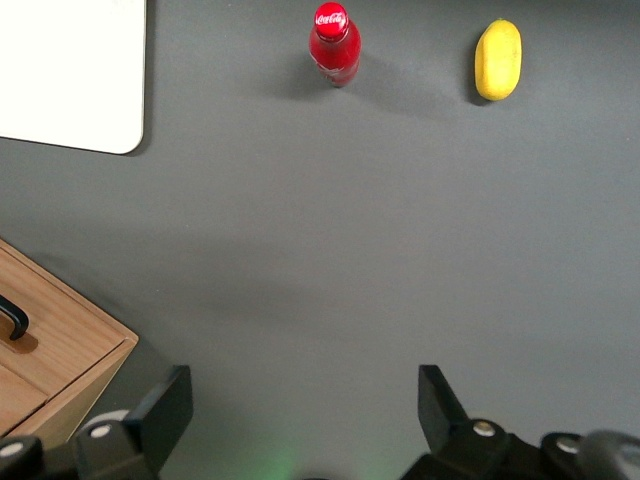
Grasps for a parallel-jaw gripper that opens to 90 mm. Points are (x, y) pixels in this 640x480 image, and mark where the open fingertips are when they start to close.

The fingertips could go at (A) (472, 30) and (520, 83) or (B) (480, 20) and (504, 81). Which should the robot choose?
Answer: A

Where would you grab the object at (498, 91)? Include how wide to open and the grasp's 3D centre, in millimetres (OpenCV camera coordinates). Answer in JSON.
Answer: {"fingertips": [[462, 60], [522, 75]], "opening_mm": 74, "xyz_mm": [201, -207, 459]}

